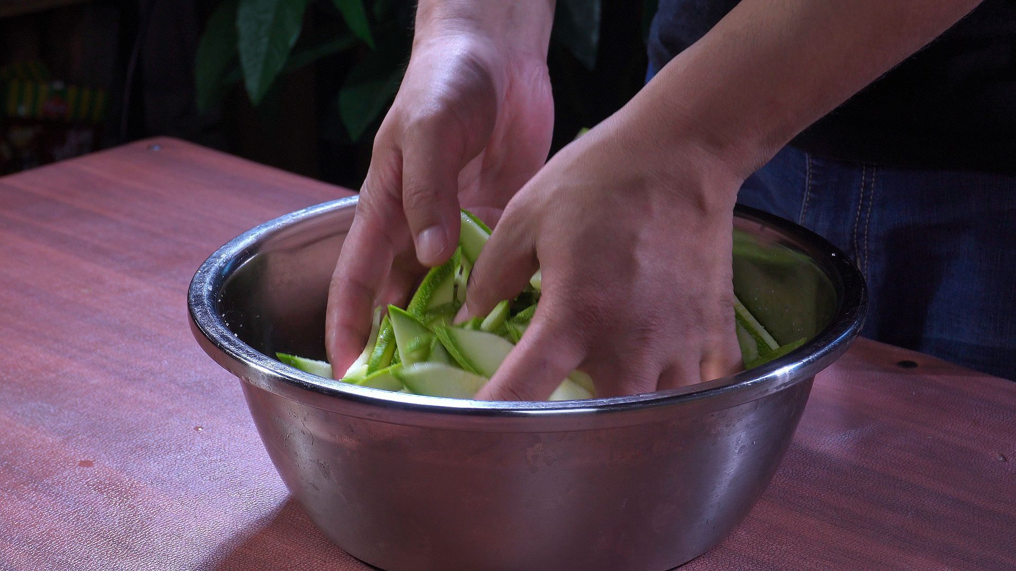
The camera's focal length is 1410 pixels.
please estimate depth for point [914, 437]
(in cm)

Approx. 77.2 centimetres

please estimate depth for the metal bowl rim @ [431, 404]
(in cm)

Approx. 57.2 centimetres

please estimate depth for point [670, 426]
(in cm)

Approx. 59.2 centimetres

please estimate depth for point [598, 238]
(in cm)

Approx. 62.3 centimetres

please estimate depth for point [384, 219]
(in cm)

Approx. 76.6 centimetres

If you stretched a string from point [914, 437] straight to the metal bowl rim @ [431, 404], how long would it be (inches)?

Approx. 12.8 inches

